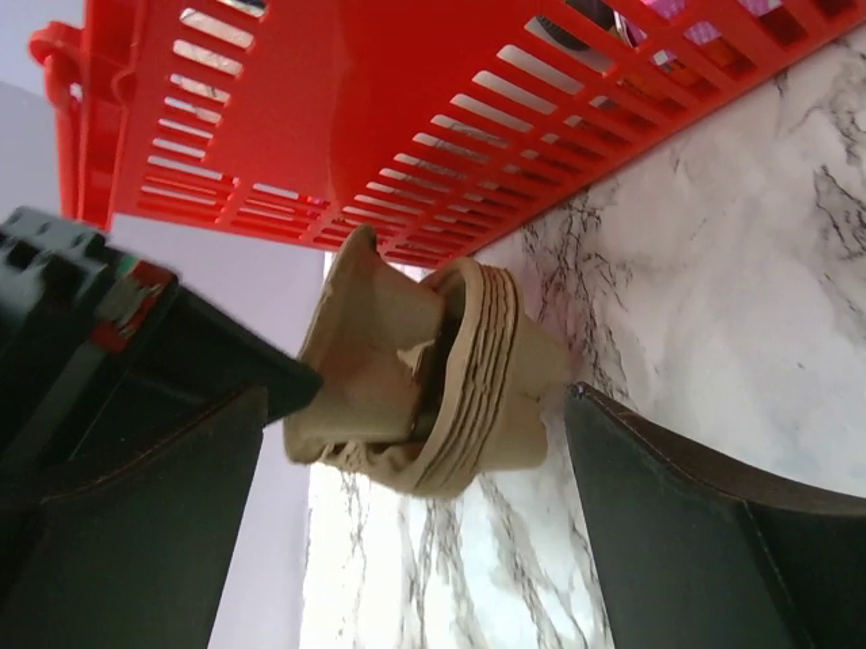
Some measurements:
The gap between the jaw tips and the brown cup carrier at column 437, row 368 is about seven centimetres.
